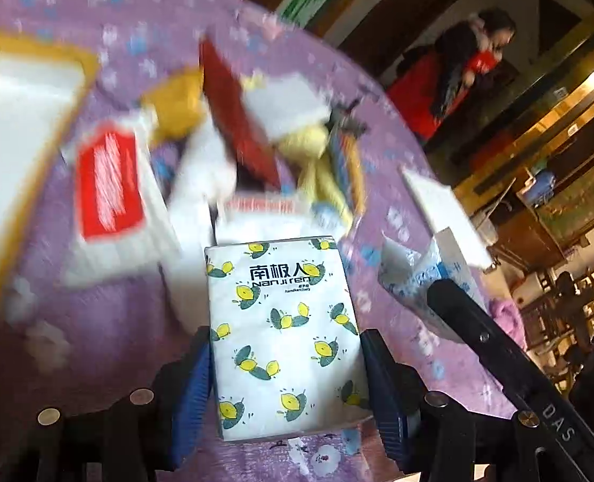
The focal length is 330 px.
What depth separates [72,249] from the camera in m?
0.15

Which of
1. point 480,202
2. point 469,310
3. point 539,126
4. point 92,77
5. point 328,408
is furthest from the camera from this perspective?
point 480,202

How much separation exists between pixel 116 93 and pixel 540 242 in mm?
4074

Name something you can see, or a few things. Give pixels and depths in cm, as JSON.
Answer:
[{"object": "tissue pack", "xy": [286, 335], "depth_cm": 10.5}]

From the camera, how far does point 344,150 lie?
0.948 ft

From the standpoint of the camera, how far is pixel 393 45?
13.464 ft

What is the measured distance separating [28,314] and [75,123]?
15.5 centimetres

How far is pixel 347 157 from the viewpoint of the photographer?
0.29m

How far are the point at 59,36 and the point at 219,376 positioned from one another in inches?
14.63

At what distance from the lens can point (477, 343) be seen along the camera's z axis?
135 millimetres

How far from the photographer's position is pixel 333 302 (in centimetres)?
11.5

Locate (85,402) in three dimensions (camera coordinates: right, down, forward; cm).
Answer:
(-10.0, 7.5, 11.7)

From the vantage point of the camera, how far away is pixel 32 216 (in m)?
0.15

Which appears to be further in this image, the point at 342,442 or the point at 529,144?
the point at 529,144

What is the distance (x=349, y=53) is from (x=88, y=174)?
4943 mm

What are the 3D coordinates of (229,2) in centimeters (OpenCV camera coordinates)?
(-13.9, -51.6, 55.9)

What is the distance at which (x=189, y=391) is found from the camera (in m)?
0.08

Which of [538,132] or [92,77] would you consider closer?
[92,77]
